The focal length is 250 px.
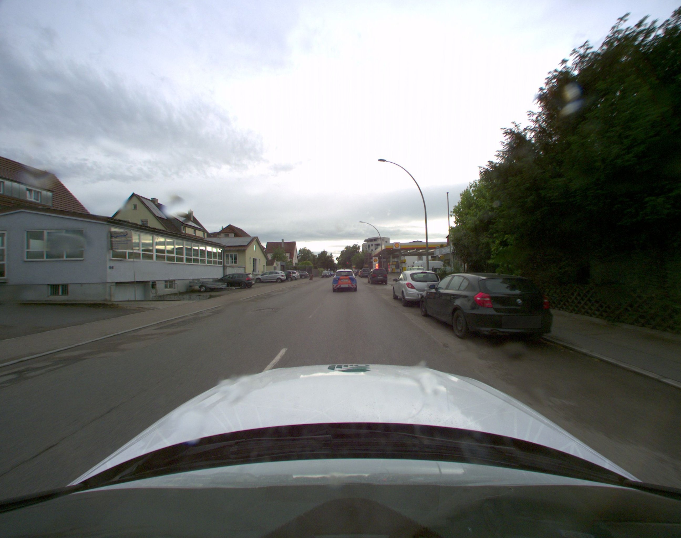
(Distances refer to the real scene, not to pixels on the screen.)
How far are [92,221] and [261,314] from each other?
13.0m

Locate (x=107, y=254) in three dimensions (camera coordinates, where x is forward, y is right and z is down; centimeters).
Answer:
(1450, -1352, -70)

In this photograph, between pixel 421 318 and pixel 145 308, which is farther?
pixel 145 308

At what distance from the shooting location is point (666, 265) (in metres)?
5.27

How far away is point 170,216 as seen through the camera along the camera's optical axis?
38.0 meters

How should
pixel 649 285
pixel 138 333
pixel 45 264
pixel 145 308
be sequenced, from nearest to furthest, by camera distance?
pixel 649 285 → pixel 138 333 → pixel 145 308 → pixel 45 264

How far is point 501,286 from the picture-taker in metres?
5.29

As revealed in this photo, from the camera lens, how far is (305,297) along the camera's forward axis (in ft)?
47.9

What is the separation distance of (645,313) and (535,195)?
3266mm

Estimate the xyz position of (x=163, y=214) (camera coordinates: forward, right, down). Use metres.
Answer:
(37.34, -26.69, -7.69)

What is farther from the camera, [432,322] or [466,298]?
[432,322]

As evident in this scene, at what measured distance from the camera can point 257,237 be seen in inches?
1483

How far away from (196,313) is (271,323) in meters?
4.97

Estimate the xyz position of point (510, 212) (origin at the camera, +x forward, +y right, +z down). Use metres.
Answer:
(7.11, 4.60, -1.50)

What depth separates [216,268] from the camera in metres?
26.8

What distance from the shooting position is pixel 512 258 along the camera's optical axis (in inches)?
381

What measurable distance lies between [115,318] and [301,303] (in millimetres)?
6747

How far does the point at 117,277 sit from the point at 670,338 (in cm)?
2208

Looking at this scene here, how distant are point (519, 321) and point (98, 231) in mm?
20023

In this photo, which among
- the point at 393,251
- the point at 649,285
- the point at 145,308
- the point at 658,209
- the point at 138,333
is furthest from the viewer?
the point at 393,251

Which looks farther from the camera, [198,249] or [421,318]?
[198,249]

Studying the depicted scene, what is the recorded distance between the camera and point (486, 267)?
12.7 m

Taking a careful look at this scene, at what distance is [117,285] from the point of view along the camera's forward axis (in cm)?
1553
